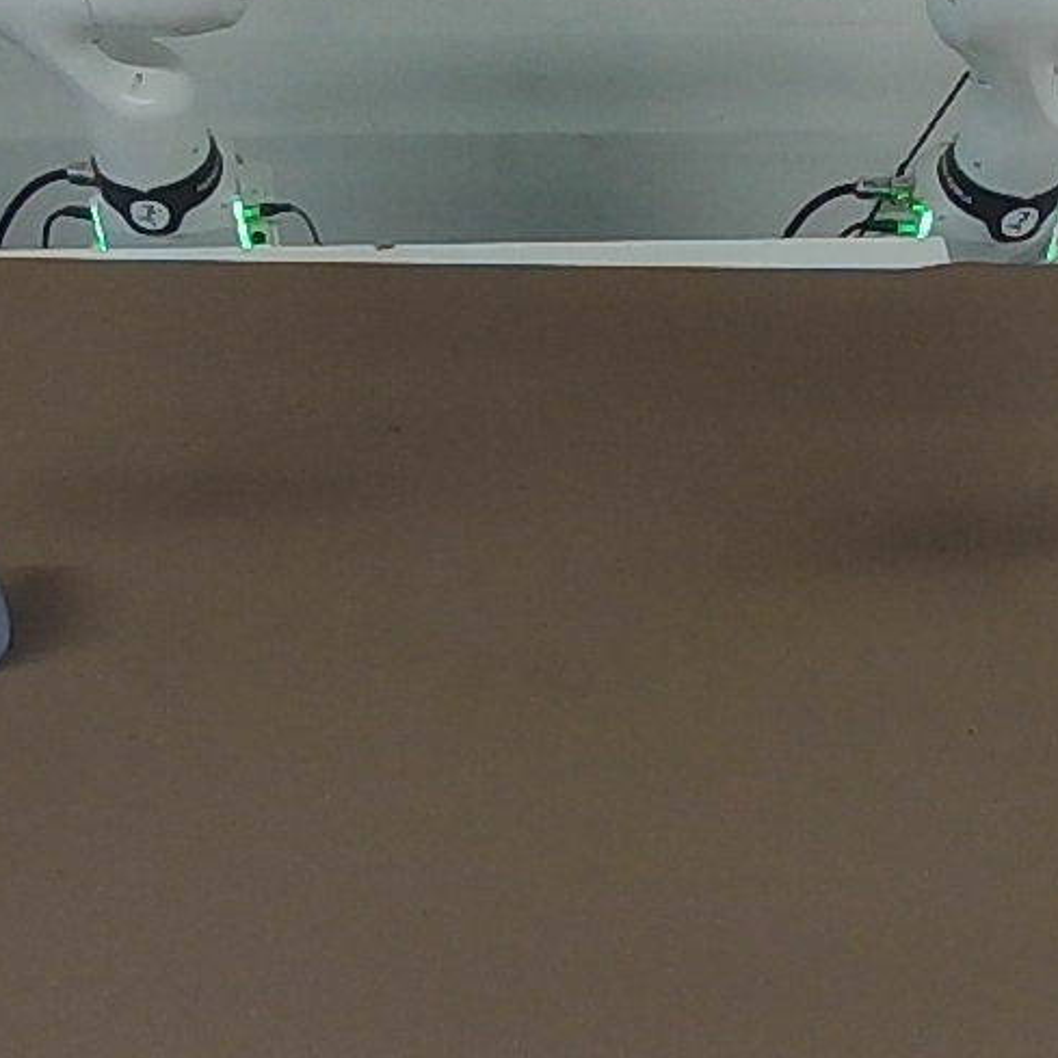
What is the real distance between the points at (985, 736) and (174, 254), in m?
0.83
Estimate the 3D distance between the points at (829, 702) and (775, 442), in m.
0.25
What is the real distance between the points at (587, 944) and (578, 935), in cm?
0.8
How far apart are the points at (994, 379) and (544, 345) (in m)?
0.40
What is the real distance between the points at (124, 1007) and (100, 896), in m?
0.08
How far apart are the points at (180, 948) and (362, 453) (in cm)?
42.1
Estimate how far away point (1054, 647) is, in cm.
101.0
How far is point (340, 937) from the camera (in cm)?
87.6
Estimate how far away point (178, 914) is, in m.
0.88
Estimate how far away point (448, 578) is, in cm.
104.2
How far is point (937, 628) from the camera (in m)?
1.02
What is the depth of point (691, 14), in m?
1.74
